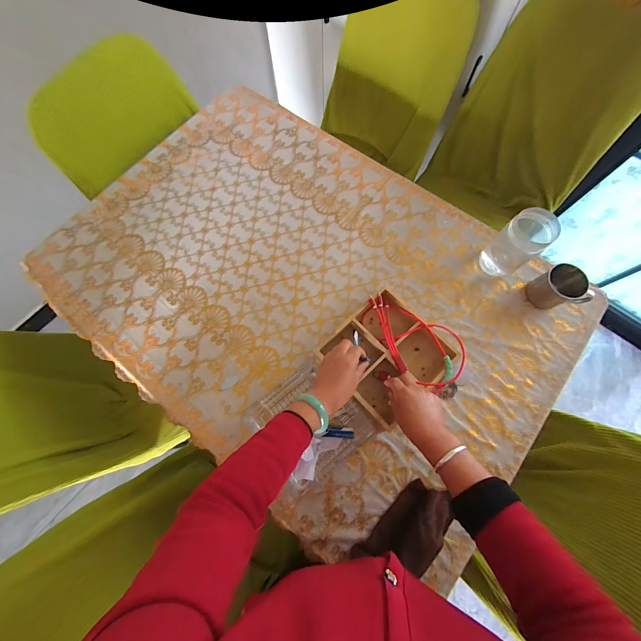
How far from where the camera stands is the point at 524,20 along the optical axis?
70.2 centimetres

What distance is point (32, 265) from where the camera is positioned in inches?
26.60

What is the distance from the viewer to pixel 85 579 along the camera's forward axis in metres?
0.463

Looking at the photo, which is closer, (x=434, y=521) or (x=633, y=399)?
(x=434, y=521)

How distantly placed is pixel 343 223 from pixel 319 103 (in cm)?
123.4

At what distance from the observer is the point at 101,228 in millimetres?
699

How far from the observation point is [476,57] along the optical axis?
89.5 cm

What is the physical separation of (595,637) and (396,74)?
3.893ft

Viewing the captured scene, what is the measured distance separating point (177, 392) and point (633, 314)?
186.2 cm

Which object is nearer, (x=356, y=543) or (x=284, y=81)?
(x=356, y=543)

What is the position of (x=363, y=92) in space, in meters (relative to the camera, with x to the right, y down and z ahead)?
(0.148, -0.784, 0.967)

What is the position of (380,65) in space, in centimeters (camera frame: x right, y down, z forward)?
(18.5, -78.9, 87.3)

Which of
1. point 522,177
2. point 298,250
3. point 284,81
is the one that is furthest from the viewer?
point 284,81

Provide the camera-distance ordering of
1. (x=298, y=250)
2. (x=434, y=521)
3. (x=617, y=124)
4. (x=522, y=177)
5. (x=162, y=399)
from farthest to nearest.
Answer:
(x=522, y=177) > (x=617, y=124) > (x=298, y=250) > (x=162, y=399) > (x=434, y=521)

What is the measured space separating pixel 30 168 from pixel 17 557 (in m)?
1.623

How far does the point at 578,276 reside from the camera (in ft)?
1.779

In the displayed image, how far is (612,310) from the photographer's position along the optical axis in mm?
1339

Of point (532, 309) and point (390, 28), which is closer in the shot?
point (532, 309)

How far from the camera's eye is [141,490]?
63.4 cm

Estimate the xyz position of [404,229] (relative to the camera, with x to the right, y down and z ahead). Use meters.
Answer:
(0.201, -0.216, 0.670)

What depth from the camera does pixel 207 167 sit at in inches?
29.07

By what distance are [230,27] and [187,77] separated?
1.011 ft

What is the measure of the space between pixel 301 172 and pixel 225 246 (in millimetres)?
277
